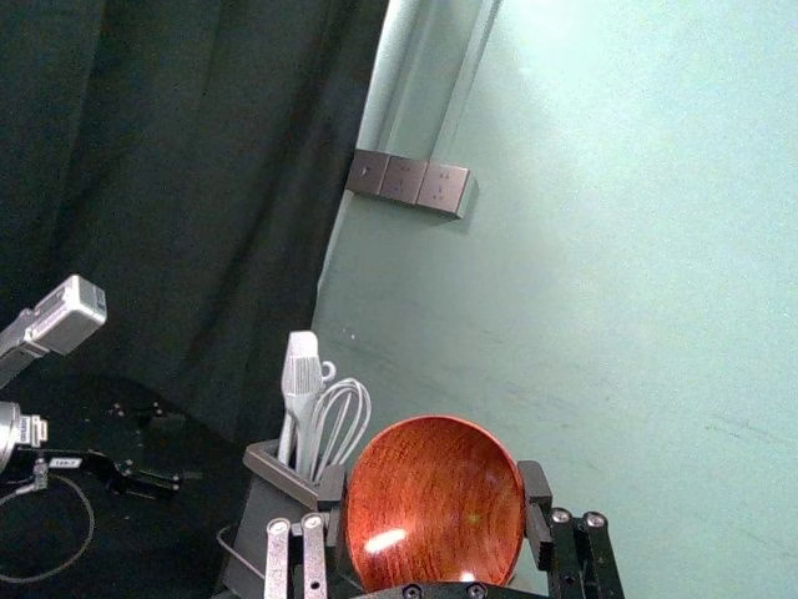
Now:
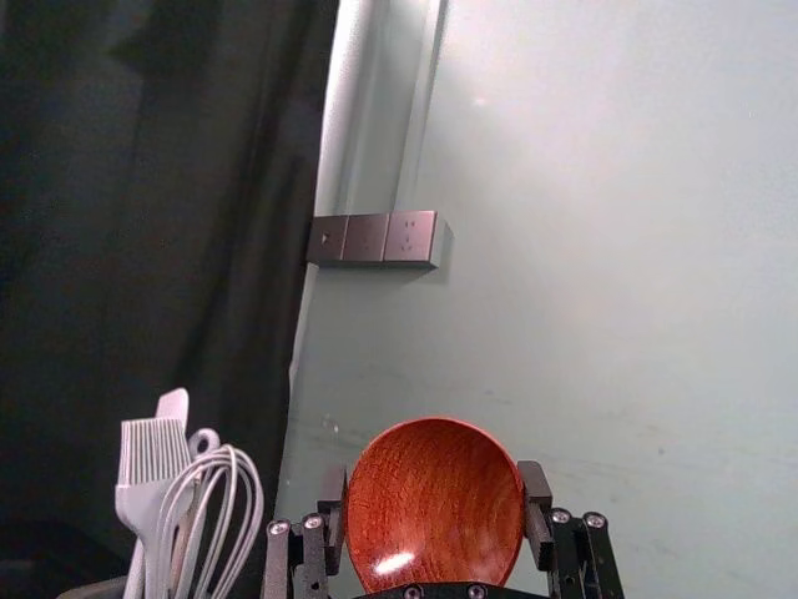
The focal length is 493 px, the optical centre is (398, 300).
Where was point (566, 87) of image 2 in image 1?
[606, 79]
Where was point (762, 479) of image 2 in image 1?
[672, 429]
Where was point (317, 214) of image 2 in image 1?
[359, 146]
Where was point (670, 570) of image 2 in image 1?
[592, 480]
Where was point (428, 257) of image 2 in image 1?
[455, 210]
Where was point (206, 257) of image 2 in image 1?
[260, 175]
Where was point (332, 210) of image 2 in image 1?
[373, 145]
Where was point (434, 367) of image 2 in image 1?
[444, 302]
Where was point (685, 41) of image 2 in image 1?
[718, 63]
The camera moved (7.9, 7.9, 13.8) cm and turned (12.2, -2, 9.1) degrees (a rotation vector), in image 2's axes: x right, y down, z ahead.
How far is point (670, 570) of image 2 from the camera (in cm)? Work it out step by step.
Match in image 1: (592, 480)
Lens distortion: small
With the camera's turn undone = (592, 480) rotated by (-12.2, 2, -9.1) degrees = (672, 575)
Shift in y = 575 − 570 = 5 px, too small to triangulate
Estimated depth ≈ 56.9 cm
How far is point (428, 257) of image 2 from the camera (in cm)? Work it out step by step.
Match in image 1: (455, 210)
Lens distortion: small
With the camera's turn undone = (455, 210) rotated by (-12.2, 2, -9.1) degrees = (465, 306)
Shift in y = 306 − 257 = 49 px
Pixels from centre = 306 − 300 = 6 px
Depth = (focal length × move down − pixels from centre × move ahead) ÷ shift = (493 × 7.9 − 6 × 13.8) ÷ 49 = (3894.7 − 82.8) ÷ 49 = 3811.9 ÷ 49 = 77.8 cm
